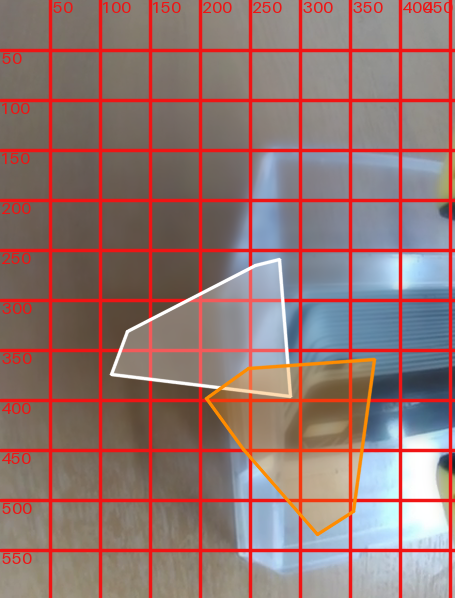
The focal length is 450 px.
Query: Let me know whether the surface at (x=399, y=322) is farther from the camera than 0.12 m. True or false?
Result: false
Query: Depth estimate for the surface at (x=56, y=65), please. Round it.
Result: roughly 0.15 m
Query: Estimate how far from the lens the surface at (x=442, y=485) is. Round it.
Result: roughly 0.08 m
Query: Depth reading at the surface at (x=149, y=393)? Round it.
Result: roughly 0.14 m
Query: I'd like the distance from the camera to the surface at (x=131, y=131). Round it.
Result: roughly 0.15 m
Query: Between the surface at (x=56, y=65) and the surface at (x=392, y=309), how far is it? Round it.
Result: roughly 0.15 m
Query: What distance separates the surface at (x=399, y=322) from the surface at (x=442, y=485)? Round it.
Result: roughly 0.04 m
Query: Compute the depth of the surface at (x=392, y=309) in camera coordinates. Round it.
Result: roughly 0.09 m
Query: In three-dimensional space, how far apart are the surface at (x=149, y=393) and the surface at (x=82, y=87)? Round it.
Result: roughly 0.12 m
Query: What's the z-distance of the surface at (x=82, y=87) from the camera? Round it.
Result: roughly 0.15 m
